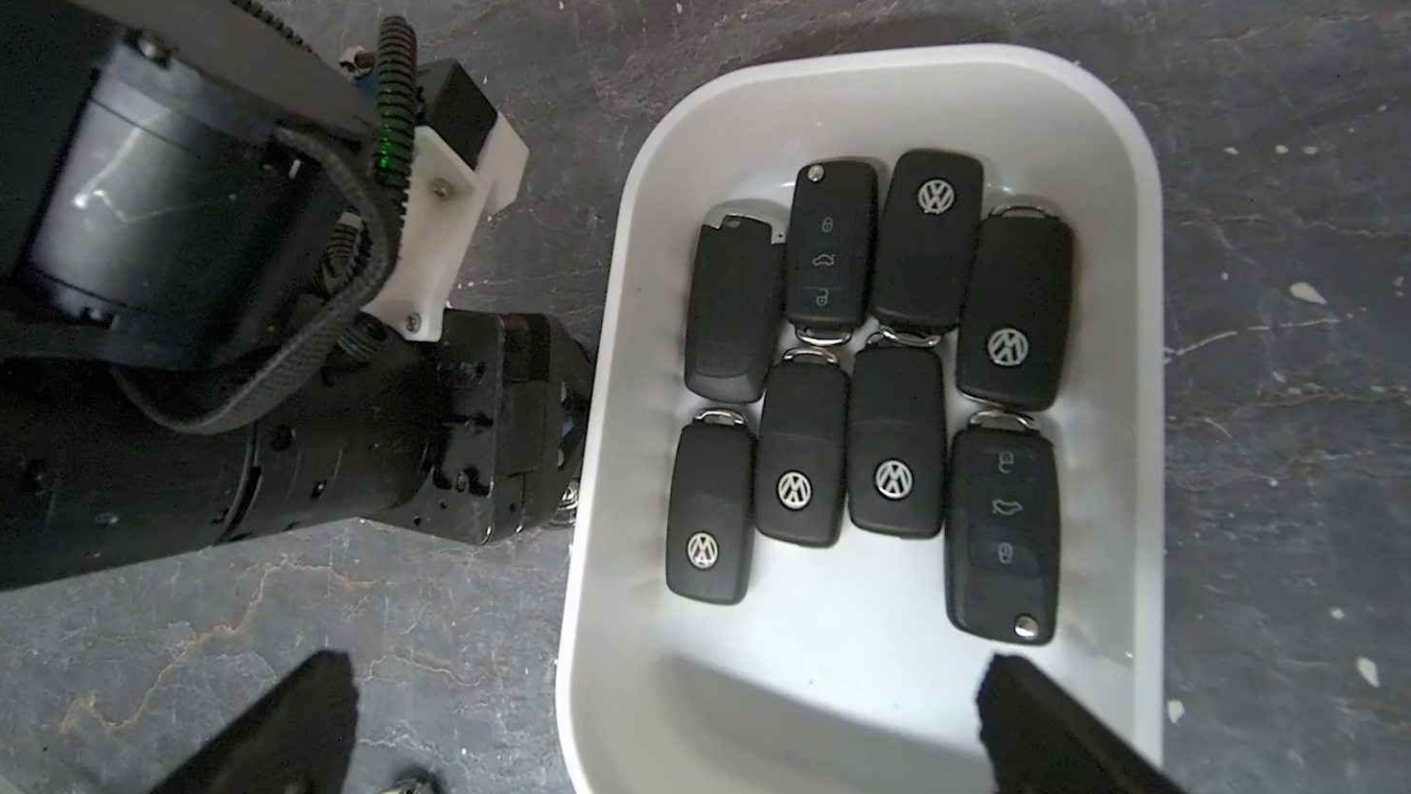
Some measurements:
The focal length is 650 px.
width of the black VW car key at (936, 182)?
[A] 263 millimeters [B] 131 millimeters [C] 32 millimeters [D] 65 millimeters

[C] 32 millimeters

